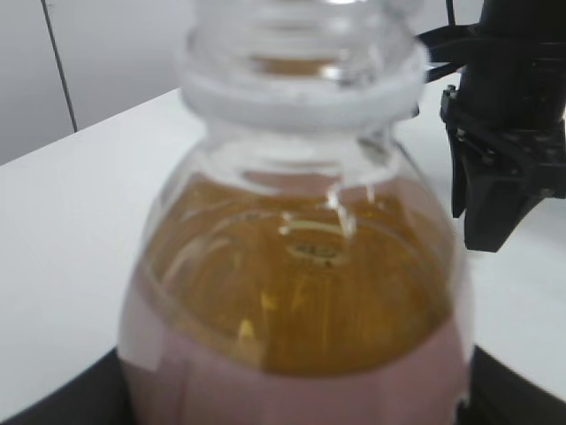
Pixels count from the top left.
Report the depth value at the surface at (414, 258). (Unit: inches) Close to 12.4 in.
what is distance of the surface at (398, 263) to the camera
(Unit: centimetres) Its depth is about 30.9 cm.
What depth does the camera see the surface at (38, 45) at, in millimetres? 433 mm.
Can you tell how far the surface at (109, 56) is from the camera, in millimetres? Its depth is about 499 mm.
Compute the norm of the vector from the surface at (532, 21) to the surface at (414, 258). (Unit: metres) About 0.164 m.
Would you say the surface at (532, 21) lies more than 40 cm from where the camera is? No.
